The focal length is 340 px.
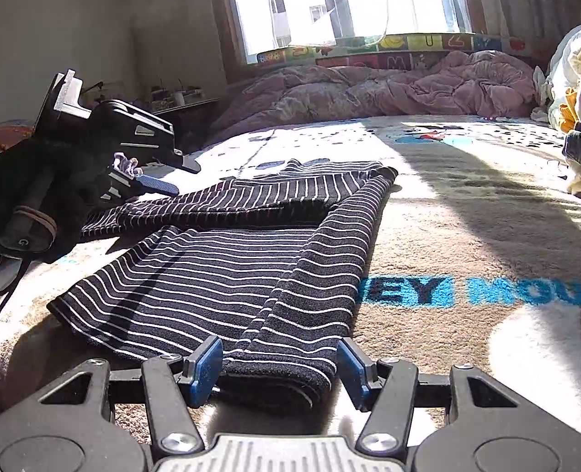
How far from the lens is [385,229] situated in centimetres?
33.4

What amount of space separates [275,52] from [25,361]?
1989 mm

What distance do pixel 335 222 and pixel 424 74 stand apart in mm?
1615

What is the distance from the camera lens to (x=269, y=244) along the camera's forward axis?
0.311 metres

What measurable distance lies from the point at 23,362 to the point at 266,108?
1631 millimetres

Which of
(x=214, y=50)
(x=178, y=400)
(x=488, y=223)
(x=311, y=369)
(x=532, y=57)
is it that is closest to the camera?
(x=178, y=400)

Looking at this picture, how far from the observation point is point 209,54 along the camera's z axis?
1.997m

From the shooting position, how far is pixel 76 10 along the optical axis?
1.597m

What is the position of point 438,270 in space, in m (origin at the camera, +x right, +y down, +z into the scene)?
(0.116, 0.025, 0.250)

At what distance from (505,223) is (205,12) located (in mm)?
2295

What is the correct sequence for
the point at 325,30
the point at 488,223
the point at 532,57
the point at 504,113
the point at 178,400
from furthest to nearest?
the point at 325,30
the point at 532,57
the point at 504,113
the point at 488,223
the point at 178,400

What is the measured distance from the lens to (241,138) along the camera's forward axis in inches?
53.03

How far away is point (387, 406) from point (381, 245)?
245 mm

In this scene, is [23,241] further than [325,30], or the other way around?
[325,30]

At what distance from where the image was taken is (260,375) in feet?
0.511

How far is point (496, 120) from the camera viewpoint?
42.46 inches

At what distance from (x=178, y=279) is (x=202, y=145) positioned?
70.89 inches

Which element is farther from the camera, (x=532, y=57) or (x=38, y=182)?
(x=532, y=57)

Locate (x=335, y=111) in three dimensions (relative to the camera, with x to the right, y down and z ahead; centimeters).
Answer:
(20.6, -56.9, 147.9)

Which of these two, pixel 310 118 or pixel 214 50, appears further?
pixel 214 50

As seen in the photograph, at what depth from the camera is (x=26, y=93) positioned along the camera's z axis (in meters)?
1.383

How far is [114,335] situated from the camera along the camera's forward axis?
0.220m

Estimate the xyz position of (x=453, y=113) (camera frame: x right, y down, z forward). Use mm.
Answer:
(702, -542, 1299)
